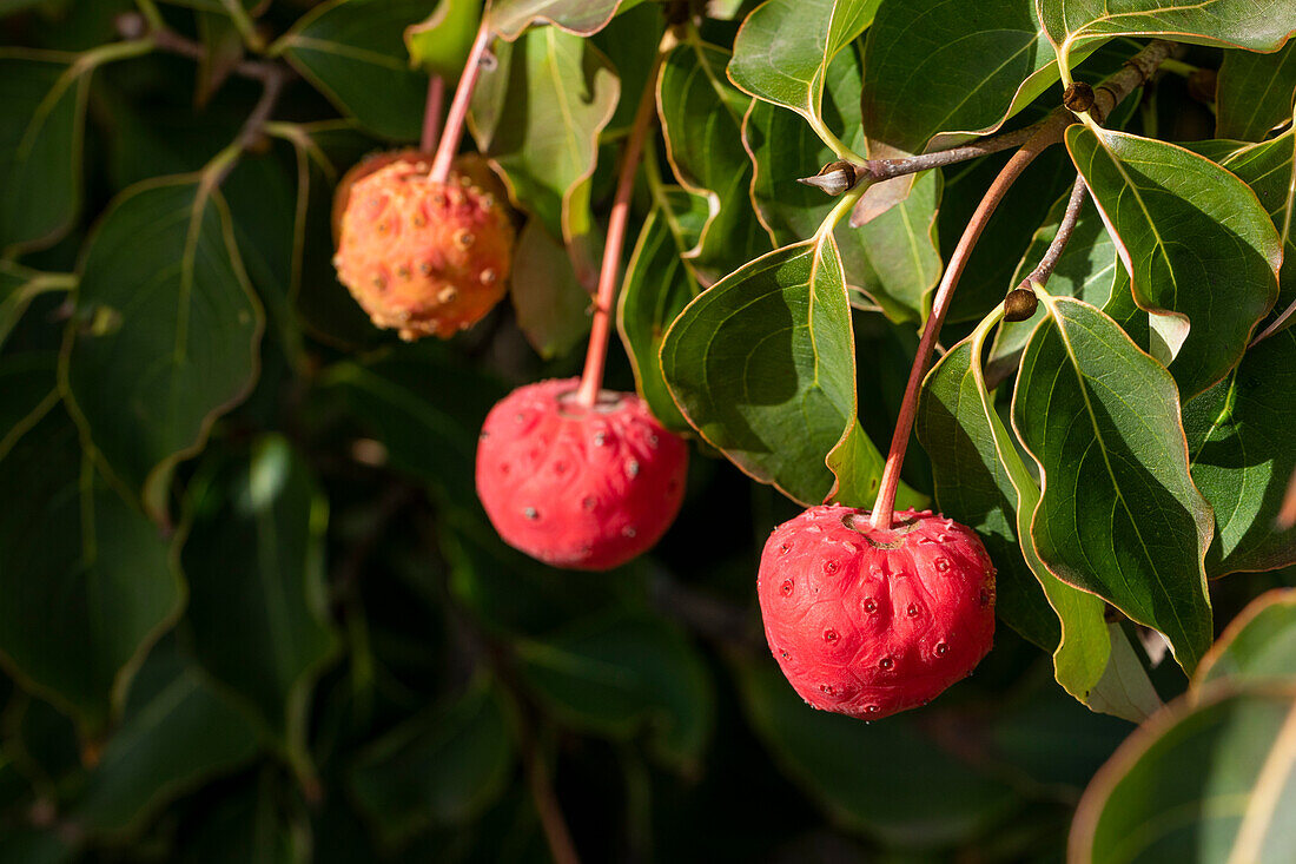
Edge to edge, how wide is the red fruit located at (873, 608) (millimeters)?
About 22 mm across.
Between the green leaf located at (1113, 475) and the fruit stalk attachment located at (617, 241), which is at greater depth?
It would be the fruit stalk attachment.
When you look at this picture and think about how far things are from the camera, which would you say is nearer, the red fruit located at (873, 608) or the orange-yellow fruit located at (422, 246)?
The red fruit is closer to the camera.
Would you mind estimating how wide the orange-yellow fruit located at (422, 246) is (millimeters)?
20 mm, roughly.
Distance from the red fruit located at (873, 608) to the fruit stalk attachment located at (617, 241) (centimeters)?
That's roughly 5.5 cm.
